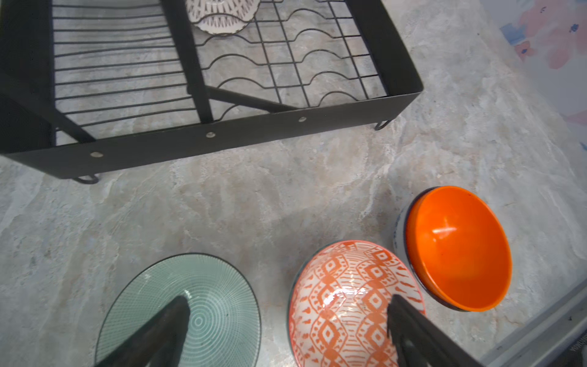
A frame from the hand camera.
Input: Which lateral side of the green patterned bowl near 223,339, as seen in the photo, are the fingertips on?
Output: right
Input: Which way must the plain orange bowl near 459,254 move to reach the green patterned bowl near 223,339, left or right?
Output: left
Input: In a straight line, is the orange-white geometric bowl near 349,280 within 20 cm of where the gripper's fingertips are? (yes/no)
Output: yes
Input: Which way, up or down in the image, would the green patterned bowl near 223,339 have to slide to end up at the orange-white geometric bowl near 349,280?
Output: up
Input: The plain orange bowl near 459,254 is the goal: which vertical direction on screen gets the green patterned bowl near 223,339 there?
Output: up
